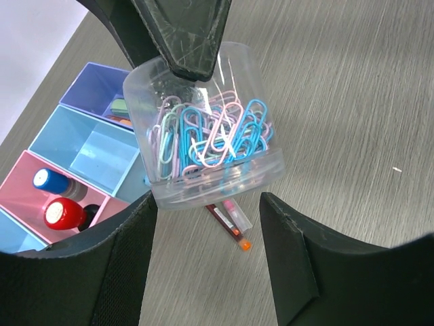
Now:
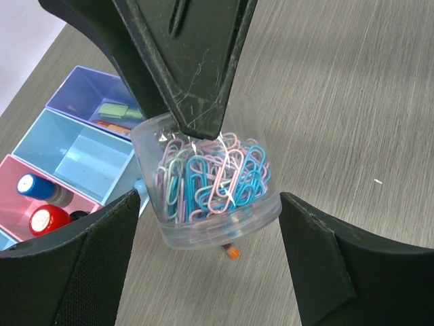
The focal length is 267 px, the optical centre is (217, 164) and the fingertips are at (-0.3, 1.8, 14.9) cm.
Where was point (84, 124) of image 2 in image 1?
[96, 119]
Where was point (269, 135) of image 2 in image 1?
[281, 125]
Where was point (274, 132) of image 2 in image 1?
[286, 121]
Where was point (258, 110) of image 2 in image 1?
[269, 100]
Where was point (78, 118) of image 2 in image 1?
[91, 113]
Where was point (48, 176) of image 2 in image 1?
[63, 171]
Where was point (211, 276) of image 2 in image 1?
[223, 269]
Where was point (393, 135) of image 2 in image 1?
[413, 120]
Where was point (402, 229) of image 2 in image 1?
[424, 219]
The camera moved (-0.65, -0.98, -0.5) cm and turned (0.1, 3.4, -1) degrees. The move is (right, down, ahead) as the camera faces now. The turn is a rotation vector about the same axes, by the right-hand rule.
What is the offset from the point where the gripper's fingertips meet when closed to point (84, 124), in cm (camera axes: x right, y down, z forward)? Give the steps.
In image 1: (96, 119)
Lens distortion: small
Corrected for the turn = (96, 119) rotated by (-0.1, -3.4, 1) degrees = (77, 116)
Disparity in y = 116 − 124 = -8 px, too small to triangulate
Depth by eye ≈ 32.6 cm
Right of the camera ≈ -16.4 cm
Down from the camera ≈ -4.9 cm
Offset = (right, down, depth) − fingertips = (-16.4, -4.9, 32.6) − (-0.3, 1.8, 14.9) = (-16.1, -6.7, 17.7) cm
Between the fingers? no
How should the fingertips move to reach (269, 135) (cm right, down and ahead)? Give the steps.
In image 1: (281, 125)
Lens distortion: small
Corrected for the turn = (281, 125) rotated by (-0.1, -3.4, 1) degrees = (265, 127)
Disparity in y = 127 − 135 = -8 px, too small to triangulate
Depth by eye ≈ 34.2 cm
Right of the camera = (x − centre x) × depth ÷ focal length = (269 − 217) × 34.2 ÷ 267 = 6.7 cm
Down from the camera = (y − centre y) × depth ÷ focal length = (135 − 164) × 34.2 ÷ 267 = -3.7 cm
Offset = (right, down, depth) − fingertips = (6.7, -3.7, 34.2) − (-0.3, 1.8, 14.9) = (7.0, -5.5, 19.3) cm
Between the fingers? no
